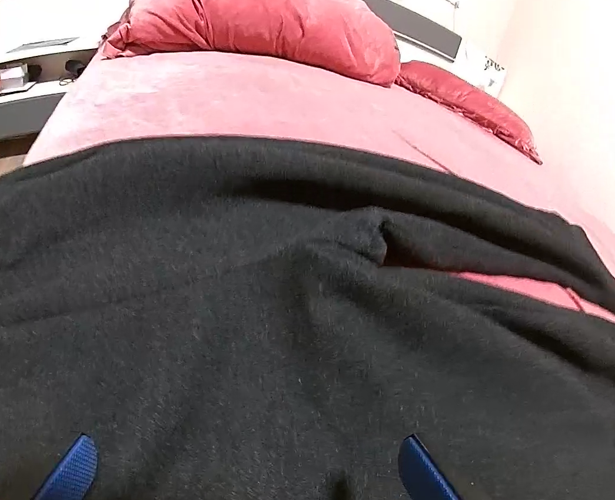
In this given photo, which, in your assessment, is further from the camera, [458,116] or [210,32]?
[458,116]

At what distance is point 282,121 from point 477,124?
3.650 feet

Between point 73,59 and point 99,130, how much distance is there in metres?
1.280

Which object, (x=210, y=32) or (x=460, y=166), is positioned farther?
(x=210, y=32)

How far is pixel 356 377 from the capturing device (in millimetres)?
163

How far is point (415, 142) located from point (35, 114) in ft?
4.323

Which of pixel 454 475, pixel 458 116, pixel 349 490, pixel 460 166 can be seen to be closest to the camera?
pixel 454 475

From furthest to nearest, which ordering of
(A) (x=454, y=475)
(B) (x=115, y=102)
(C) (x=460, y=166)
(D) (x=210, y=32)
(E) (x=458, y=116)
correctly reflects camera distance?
(E) (x=458, y=116) > (D) (x=210, y=32) > (C) (x=460, y=166) > (B) (x=115, y=102) > (A) (x=454, y=475)

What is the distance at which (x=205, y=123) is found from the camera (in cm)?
39.4

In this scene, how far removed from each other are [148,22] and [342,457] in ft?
3.066

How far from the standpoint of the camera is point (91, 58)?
1.146 meters

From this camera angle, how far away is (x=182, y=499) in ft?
0.328

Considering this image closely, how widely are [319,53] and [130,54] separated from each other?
1.636ft

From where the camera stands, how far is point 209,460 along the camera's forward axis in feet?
0.380

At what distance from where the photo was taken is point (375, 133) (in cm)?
53.1

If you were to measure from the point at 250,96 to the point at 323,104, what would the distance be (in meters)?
0.133

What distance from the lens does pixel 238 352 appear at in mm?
159

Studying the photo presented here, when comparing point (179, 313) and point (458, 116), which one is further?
point (458, 116)

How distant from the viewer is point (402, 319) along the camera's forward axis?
189 mm

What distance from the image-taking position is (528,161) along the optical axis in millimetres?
1092

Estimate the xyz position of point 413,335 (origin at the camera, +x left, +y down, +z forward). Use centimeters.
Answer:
(-5.8, 4.4, 18.6)

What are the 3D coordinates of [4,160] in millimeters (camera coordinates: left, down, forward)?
(1186, -449, 1065)

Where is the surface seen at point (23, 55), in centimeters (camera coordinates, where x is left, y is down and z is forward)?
(101.0, -84.5, 92.8)
